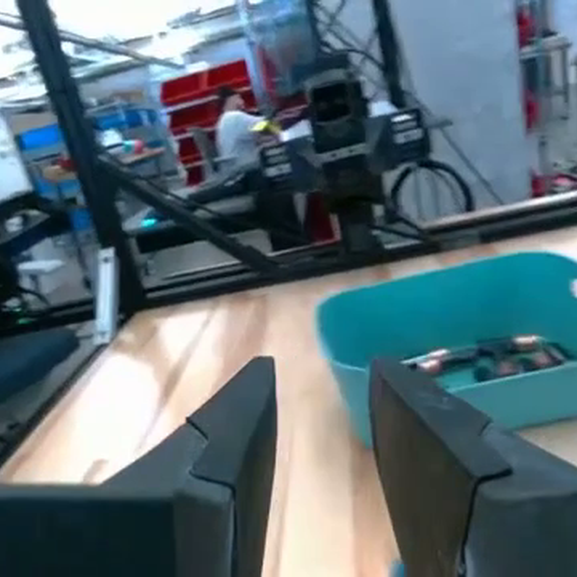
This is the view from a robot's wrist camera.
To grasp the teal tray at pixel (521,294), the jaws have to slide right.
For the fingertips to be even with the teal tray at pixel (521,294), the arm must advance 12.6in.
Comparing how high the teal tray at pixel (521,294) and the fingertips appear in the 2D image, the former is higher.
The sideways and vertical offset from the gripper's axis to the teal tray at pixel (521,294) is 7.9in to the right and 3.8in down.
